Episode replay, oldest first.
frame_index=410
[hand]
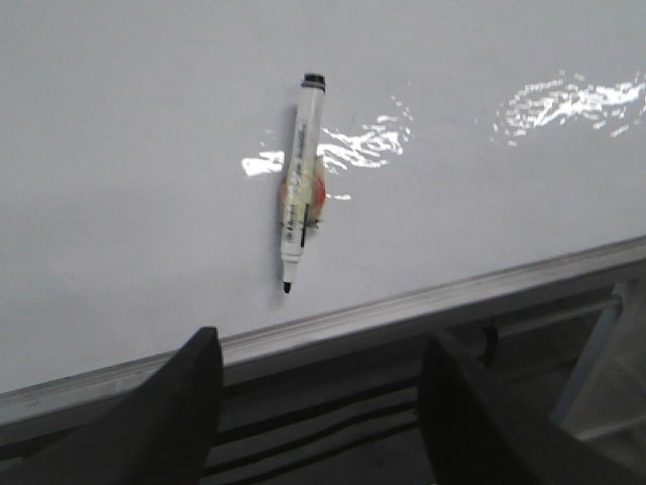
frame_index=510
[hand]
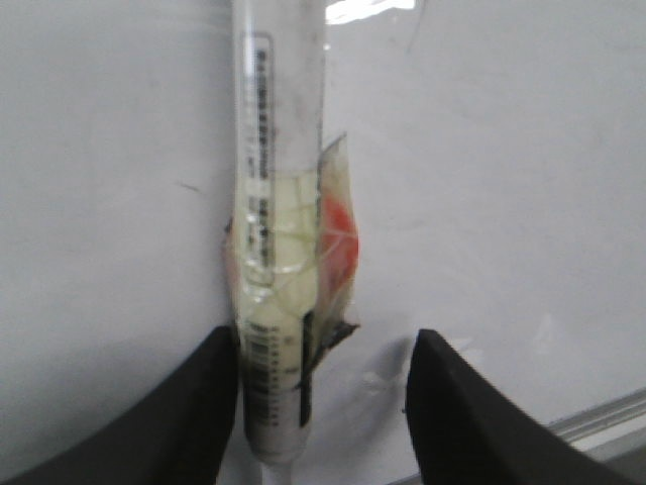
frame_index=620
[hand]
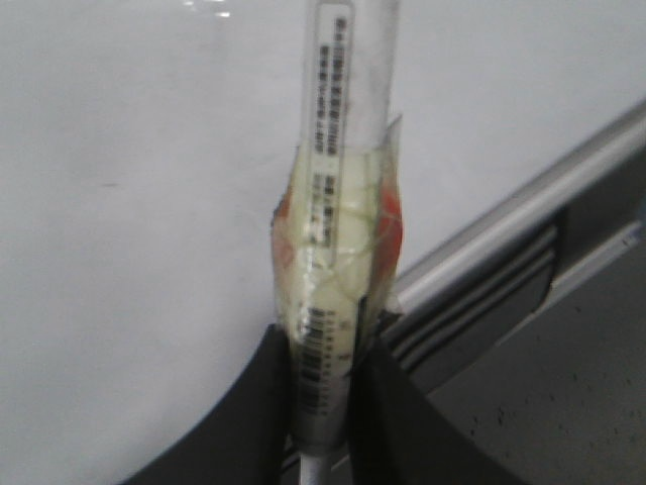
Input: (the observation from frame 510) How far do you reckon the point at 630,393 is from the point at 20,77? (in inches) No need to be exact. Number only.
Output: 7
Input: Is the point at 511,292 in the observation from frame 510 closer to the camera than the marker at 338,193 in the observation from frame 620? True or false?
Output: false
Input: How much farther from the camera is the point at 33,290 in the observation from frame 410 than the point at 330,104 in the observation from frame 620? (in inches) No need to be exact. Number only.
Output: 9
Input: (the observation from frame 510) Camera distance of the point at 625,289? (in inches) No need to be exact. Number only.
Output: 6
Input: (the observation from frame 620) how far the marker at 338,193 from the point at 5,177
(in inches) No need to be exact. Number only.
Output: 5
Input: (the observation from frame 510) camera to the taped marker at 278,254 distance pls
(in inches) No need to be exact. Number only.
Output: 3
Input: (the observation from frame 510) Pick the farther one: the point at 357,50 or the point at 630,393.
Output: point at 630,393
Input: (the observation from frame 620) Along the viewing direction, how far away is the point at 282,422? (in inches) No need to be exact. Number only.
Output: 3
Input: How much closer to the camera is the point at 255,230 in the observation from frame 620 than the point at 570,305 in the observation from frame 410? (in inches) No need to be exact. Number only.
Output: 11
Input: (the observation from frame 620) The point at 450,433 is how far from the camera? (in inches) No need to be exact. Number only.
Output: 3
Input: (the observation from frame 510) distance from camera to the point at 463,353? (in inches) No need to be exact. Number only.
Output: 6
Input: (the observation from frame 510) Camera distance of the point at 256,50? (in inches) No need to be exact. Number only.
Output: 3
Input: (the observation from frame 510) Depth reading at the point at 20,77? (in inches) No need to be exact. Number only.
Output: 4
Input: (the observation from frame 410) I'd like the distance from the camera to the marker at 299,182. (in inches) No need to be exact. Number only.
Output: 12
